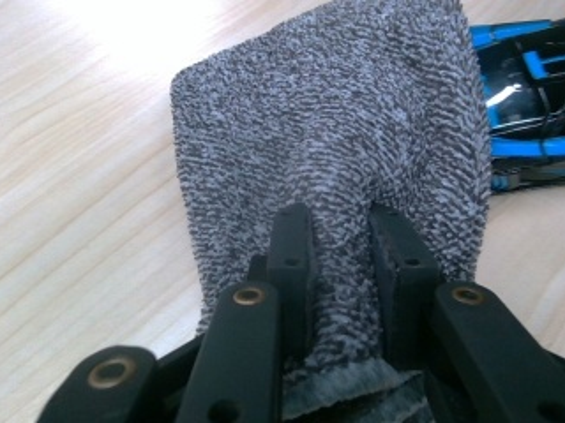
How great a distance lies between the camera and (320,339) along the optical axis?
79 mm

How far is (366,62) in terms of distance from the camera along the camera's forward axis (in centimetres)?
12.2

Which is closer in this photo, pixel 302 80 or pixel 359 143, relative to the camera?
pixel 359 143

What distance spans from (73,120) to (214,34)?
0.075 m

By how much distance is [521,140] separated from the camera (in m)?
0.126

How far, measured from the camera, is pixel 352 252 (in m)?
0.088

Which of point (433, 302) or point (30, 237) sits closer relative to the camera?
point (433, 302)

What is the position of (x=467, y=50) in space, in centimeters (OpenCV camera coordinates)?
(5.5, -4.8, 11.1)

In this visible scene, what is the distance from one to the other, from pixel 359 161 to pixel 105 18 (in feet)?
0.539

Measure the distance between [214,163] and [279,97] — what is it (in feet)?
0.098

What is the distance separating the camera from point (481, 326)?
0.197 ft

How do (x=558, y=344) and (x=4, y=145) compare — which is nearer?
(x=558, y=344)

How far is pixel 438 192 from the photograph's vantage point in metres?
0.097

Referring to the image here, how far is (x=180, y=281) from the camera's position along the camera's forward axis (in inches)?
5.42

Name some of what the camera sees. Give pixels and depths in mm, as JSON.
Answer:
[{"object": "cloth", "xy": [323, 133], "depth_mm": 105}]

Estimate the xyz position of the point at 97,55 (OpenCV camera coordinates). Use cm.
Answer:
(-8.6, -7.3, 18.2)

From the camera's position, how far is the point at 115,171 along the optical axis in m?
0.157

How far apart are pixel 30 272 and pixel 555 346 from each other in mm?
184
